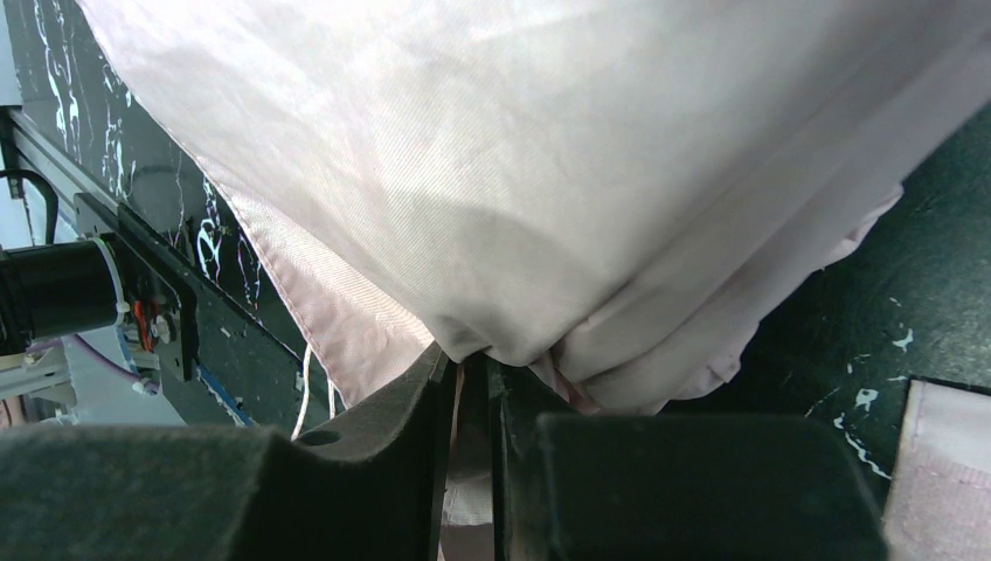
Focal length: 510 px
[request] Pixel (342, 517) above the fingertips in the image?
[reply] no
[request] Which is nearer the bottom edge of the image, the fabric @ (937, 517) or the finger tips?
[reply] the fabric @ (937, 517)
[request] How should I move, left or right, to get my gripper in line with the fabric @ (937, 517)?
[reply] right
